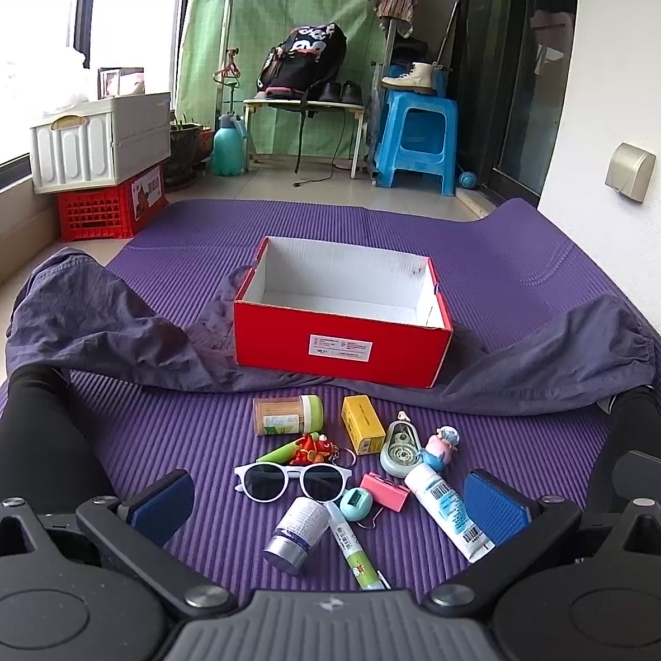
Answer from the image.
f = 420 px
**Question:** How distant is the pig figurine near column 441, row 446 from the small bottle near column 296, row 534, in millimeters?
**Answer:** They're about 204 millimeters apart.

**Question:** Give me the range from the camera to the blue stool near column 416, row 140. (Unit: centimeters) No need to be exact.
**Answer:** I'd estimate 159 centimeters.

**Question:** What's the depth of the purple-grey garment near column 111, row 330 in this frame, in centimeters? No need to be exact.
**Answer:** It's roughly 50 centimeters from the lens.

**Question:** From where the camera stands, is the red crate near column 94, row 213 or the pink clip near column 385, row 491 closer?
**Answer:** The nearer one is the pink clip.

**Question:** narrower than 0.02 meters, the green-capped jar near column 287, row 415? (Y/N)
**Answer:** N

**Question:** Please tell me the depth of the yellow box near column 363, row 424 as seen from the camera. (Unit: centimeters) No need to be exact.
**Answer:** That's 49 centimeters.

